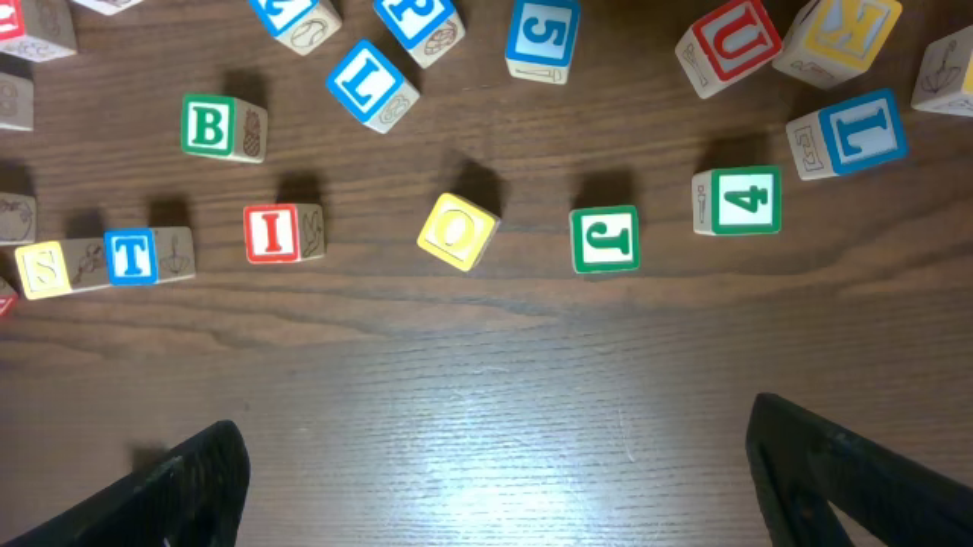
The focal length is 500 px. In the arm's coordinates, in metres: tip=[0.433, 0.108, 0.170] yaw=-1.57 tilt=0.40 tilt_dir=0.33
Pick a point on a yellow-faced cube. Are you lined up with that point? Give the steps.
Yellow-faced cube: pixel (461, 225)
Going straight down, the gripper lands at: (527, 318)
Error right in the picture ≈ -0.031 m
Error up in the picture ≈ 0.050 m
Picture right, in the arm's axes = (cos(yaw), sin(yaw)) = (cos(-1.57), sin(-1.57)) = (0.001, -1.000)
Picture up, in the arm's axes = (-sin(yaw), cos(yaw)) = (1.000, 0.001)
Move = error right · picture right + error up · picture up = -0.031 · (0.001, -1.000) + 0.050 · (1.000, 0.001) = (0.050, 0.031) m
New position = tip + move = (0.433, 0.108) + (0.050, 0.031) = (0.483, 0.139) m
Length of the move = √(0.050² + 0.031²) = 0.059 m
Lined up (within 0.02 m)? 0.059 ≥ 0.02, so no
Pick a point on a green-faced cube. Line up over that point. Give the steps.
Green-faced cube: pixel (738, 199)
Going straight down, the gripper lands at: (527, 318)
Error right in the picture ≈ 0.096 m
Error up in the picture ≈ 0.061 m
Picture right, in the arm's axes = (cos(yaw), sin(yaw)) = (cos(-1.57), sin(-1.57)) = (0.001, -1.000)
Picture up, in the arm's axes = (-sin(yaw), cos(yaw)) = (1.000, 0.001)
Move = error right · picture right + error up · picture up = 0.096 · (0.001, -1.000) + 0.061 · (1.000, 0.001) = (0.061, -0.096) m
New position = tip + move = (0.433, 0.108) + (0.061, -0.096) = (0.494, 0.012) m
Length of the move = √(0.061² + (-0.096)²) = 0.114 m
Lined up already (within 0.02 m)? 0.114 ≥ 0.02, so no
